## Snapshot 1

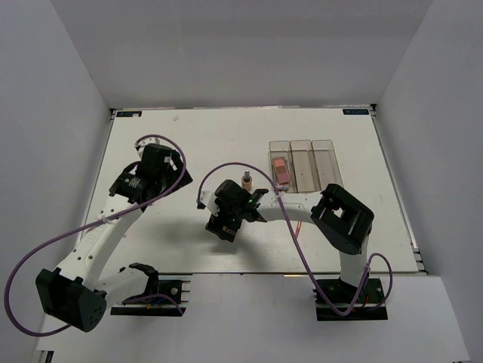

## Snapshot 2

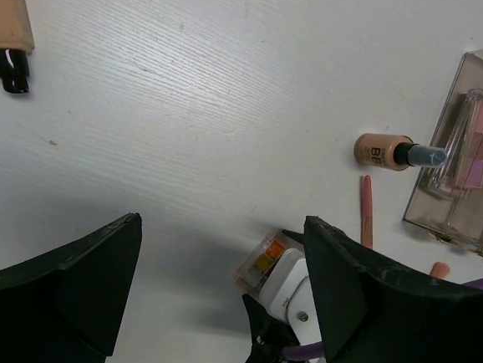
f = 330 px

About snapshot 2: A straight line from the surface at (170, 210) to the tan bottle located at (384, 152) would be 0.224 metres long.
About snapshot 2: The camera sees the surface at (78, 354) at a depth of 0.088 metres.
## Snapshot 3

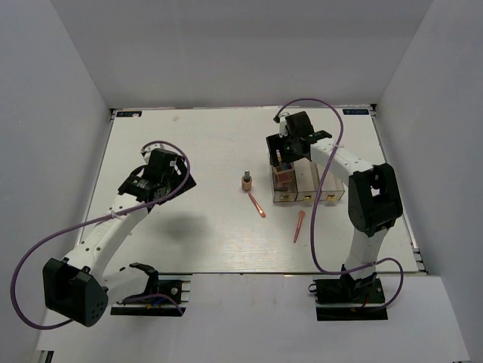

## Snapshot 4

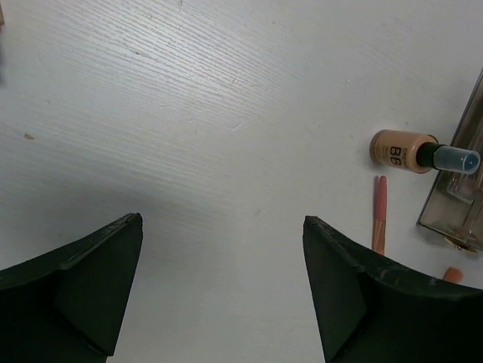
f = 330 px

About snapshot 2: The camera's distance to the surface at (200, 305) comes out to 0.350 metres.
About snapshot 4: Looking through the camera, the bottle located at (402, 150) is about 0.305 metres away.
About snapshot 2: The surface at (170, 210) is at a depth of 0.321 metres.
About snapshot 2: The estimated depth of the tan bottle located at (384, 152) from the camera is 0.337 metres.
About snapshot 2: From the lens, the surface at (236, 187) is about 0.340 metres away.
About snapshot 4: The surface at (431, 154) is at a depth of 0.285 metres.
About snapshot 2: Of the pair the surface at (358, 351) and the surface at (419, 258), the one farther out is the surface at (419, 258).
